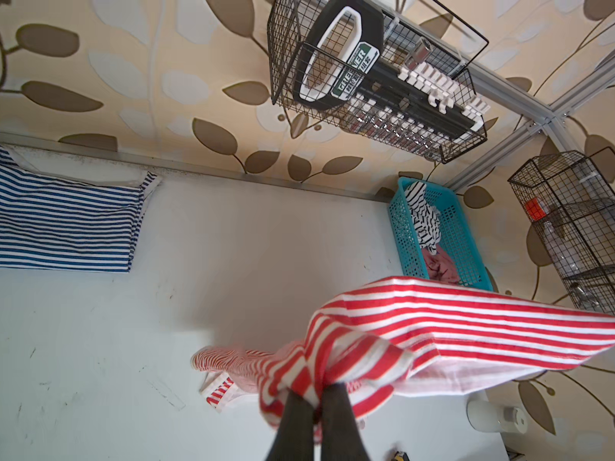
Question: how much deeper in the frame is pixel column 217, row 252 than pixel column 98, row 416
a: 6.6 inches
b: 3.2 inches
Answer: a

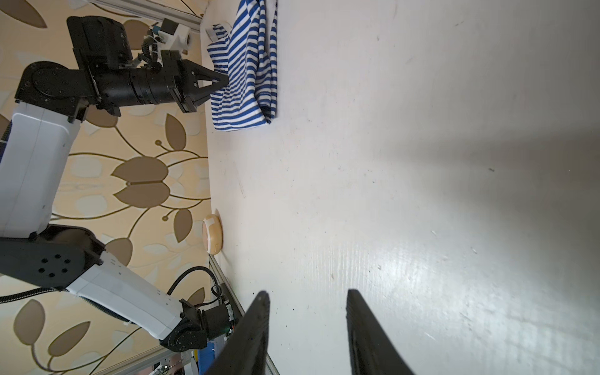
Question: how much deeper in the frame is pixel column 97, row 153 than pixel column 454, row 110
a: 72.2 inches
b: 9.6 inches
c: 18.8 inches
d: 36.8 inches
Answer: c

